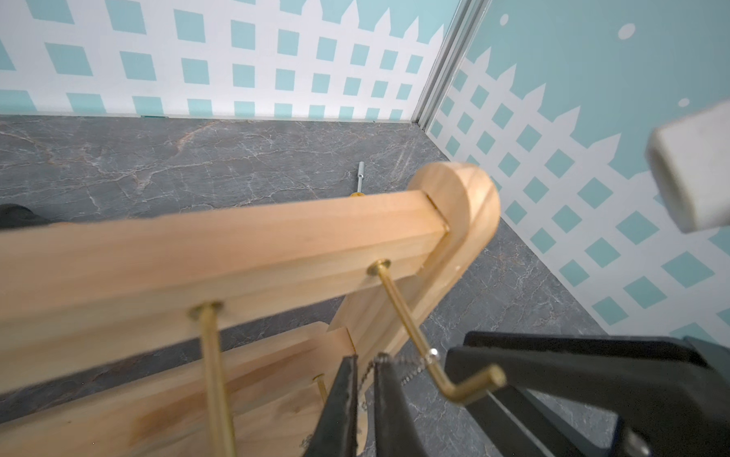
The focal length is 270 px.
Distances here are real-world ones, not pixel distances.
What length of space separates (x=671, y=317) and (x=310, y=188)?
46.8 cm

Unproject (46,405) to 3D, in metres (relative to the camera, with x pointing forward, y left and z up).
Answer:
(0.161, 0.185, -0.096)

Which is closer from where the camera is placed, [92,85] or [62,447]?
[62,447]

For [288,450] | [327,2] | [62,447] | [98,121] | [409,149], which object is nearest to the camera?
[62,447]

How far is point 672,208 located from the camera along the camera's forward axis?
0.091 m

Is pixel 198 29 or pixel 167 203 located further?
pixel 198 29

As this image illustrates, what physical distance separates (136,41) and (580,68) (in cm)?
56.6

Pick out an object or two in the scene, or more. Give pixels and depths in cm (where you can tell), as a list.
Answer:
- outer gold peg (409, 326): 6.3 cm
- thin silver necklace (400, 360)

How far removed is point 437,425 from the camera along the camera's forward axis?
0.715 ft

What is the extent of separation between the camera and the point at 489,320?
0.983ft

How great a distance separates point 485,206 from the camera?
0.231 ft

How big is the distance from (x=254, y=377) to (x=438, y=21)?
0.573 m

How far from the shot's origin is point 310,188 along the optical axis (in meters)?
0.347

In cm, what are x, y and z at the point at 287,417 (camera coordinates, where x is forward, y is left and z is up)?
(18.3, 5.1, -11.6)

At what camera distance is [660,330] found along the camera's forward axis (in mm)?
347

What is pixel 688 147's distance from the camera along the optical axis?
0.077 meters

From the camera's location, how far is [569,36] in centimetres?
37.3

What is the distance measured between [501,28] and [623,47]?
18.3cm
